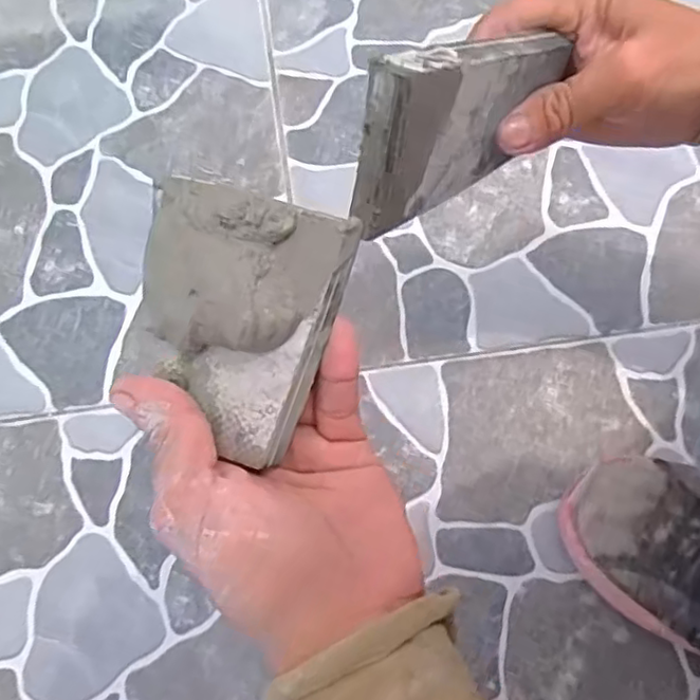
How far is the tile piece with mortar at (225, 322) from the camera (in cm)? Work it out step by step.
Opposite edges: (290, 203), (219, 456)
Physical size ≈ 9.5 cm
Size in pixels = √((290 − 219)² + (456 − 203)²) = 263 px
Focal length ≈ 670 px
Depth = focal length × physical size ÷ size in pixels = 670 × 9.5 ÷ 263 = 24.2 cm
